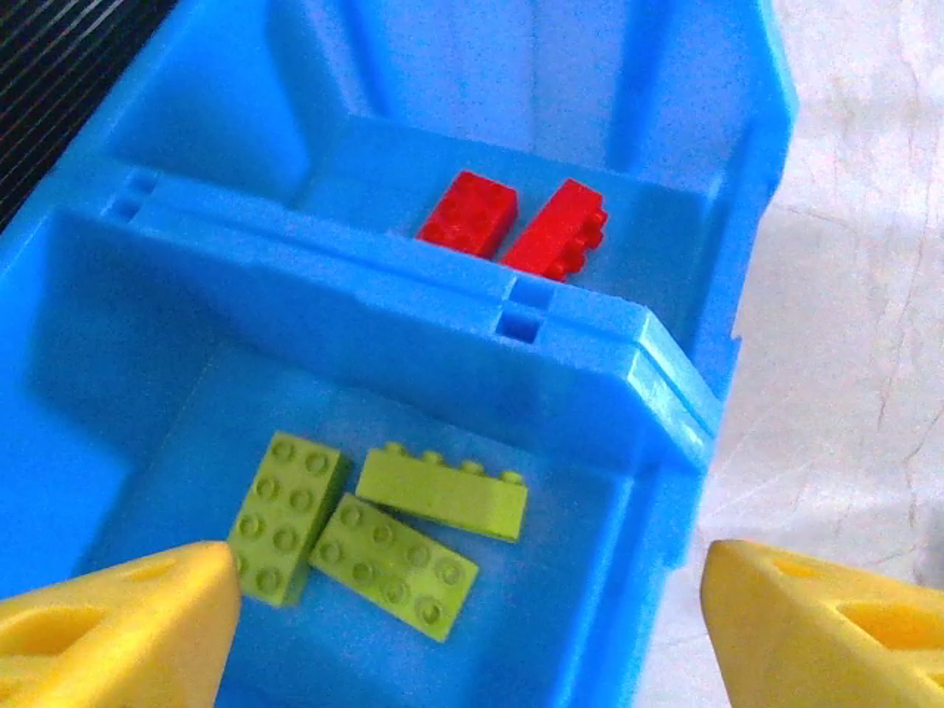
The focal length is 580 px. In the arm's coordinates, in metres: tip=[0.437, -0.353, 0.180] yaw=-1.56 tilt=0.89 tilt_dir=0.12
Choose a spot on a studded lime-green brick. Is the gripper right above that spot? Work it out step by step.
Studded lime-green brick: at (410, 575)
Spot straight below the gripper: (517, 601)
Offset right in the picture: about -0.041 m
Offset up in the picture: about 0.009 m
Picture right, in the arm's axes = (cos(yaw), sin(yaw)) = (cos(-1.56), sin(-1.56)) = (0.011, -1.000)
Picture up, in the arm's axes = (-sin(yaw), cos(yaw)) = (1.000, 0.011)
Move = offset right * picture right + offset up * picture up = -0.041 * (0.011, -1.000) + 0.009 * (1.000, 0.011) = (0.009, 0.041) m
Goal = tip + move = (0.437, -0.353) + (0.009, 0.041) = (0.446, -0.312) m
Distance to move = sqrt(0.009^2 + 0.041^2) = 0.042 m
Lined up (within 0.02 m)? 0.042 >= 0.02, so no
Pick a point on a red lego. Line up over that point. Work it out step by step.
Red lego: at (469, 221)
Spot straight below the gripper: (517, 601)
Offset right in the picture: about -0.013 m
Offset up in the picture: about 0.167 m
Picture right, in the arm's axes = (cos(yaw), sin(yaw)) = (cos(-1.56), sin(-1.56)) = (0.011, -1.000)
Picture up, in the arm's axes = (-sin(yaw), cos(yaw)) = (1.000, 0.011)
Move = offset right * picture right + offset up * picture up = -0.013 * (0.011, -1.000) + 0.167 * (1.000, 0.011) = (0.167, 0.015) m
Goal = tip + move = (0.437, -0.353) + (0.167, 0.015) = (0.604, -0.338) m
Distance to move = sqrt(0.167^2 + 0.015^2) = 0.168 m
Lined up already (within 0.02 m)? 0.168 >= 0.02, so no
